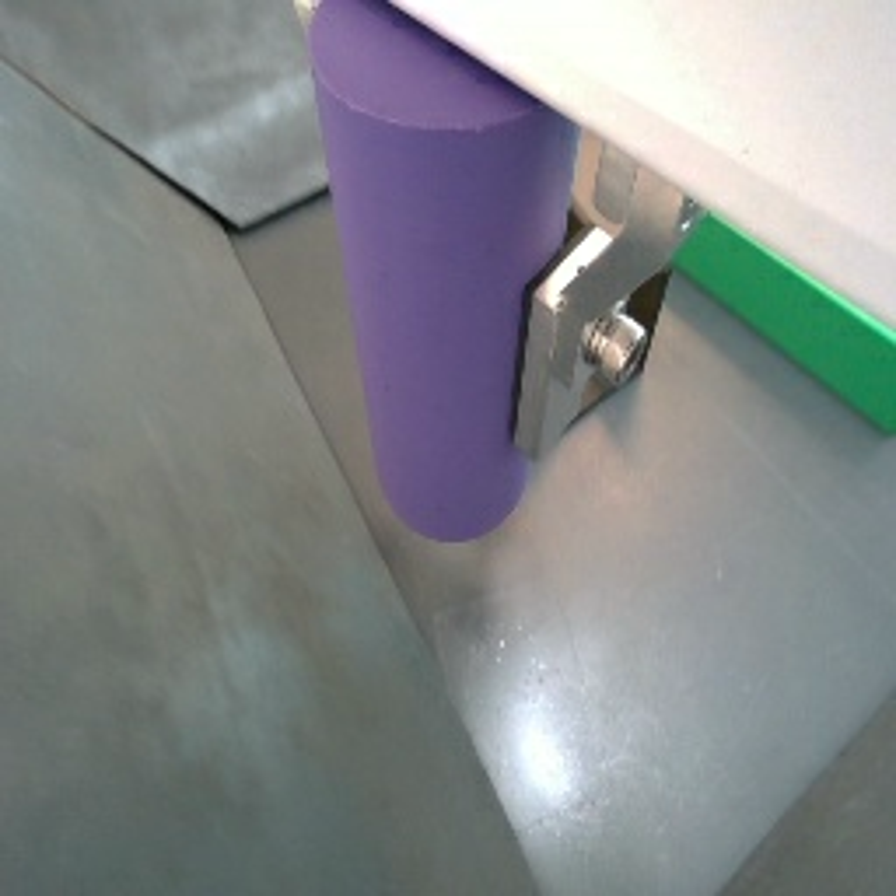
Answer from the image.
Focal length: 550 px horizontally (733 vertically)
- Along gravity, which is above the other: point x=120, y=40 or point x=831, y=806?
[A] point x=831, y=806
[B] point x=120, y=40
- [B]
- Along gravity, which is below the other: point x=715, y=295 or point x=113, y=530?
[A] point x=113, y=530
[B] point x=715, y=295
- [B]
